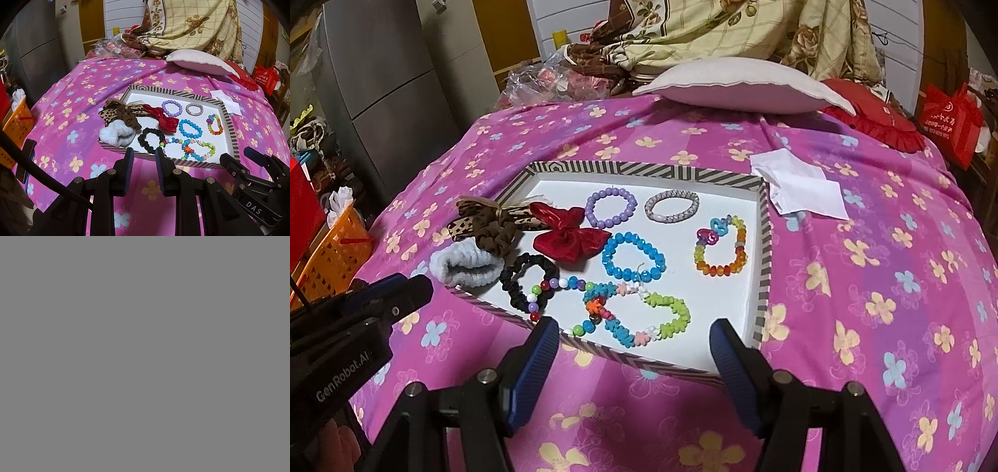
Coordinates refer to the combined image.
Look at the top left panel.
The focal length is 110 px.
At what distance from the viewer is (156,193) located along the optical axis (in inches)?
7.27

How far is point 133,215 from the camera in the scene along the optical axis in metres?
0.154

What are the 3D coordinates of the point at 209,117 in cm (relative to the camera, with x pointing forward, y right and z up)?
(31.1, 20.2, 1.4)

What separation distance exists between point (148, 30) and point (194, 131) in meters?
0.974

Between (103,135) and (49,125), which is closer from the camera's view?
(103,135)

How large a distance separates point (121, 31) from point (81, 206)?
1.295m

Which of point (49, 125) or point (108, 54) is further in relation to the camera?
point (108, 54)

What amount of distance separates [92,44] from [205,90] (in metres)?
1.289

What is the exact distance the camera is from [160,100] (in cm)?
35.9

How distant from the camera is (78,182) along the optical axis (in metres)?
0.061

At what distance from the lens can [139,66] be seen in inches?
22.22

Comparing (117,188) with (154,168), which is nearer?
(117,188)

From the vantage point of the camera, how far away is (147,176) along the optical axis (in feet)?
0.686

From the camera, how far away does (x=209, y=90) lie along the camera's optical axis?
1.404 feet

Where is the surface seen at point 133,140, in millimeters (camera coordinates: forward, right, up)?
(263, -28, -43)

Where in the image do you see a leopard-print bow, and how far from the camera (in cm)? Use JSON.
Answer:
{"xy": [118, 112], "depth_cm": 25.6}

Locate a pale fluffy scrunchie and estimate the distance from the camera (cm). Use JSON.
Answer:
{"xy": [116, 133], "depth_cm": 19.8}

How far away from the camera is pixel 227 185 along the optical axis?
0.575 ft

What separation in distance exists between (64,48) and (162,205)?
1.873m
